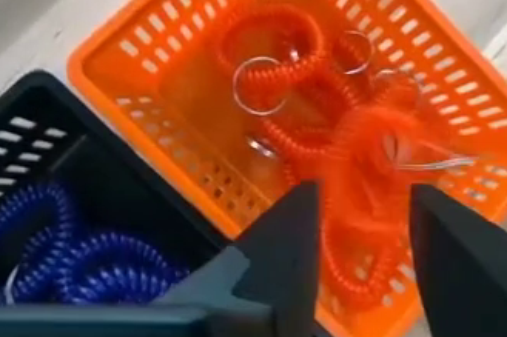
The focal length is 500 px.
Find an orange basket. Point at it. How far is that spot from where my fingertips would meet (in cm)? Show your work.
Where the fingertips would meet: at (375, 209), depth ≈ 11.0 cm
Orange basket: at (478, 85), depth ≈ 19.9 cm
Ahead = object depth - fingertip depth = 19.9 - 11.0 = 8.9 cm
Right of the fingertips ≈ 4.9 cm
Down from the fingertips ≈ -3.4 cm
Straight-line distance = sqrt(ahead^2 + right^2 + down^2) = sqrt(8.9^2 + 4.9^2 + (-3.4)^2) = 10.7 cm
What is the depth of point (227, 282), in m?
0.063
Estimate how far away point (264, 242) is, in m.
0.075
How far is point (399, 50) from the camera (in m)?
0.221
